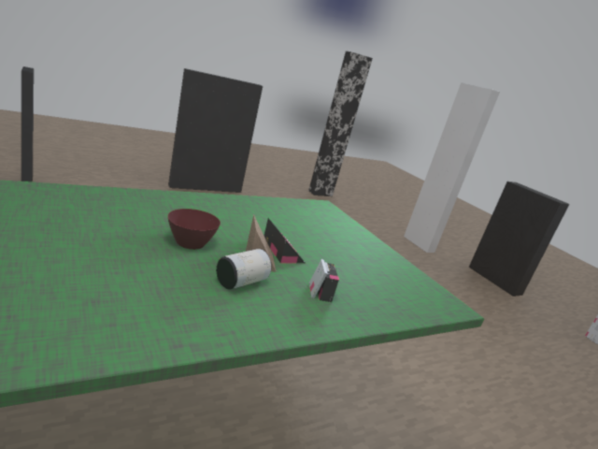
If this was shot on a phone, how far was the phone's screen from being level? 69 degrees
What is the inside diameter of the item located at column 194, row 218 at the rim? 130 millimetres
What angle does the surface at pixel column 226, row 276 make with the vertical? 0 degrees
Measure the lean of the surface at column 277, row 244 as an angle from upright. 0 degrees
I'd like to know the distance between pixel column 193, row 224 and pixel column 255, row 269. 285 millimetres
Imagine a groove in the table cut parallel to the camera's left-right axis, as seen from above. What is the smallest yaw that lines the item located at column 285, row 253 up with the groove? 66 degrees
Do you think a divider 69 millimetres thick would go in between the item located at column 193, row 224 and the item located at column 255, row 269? yep
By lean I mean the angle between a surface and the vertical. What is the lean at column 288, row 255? 0 degrees
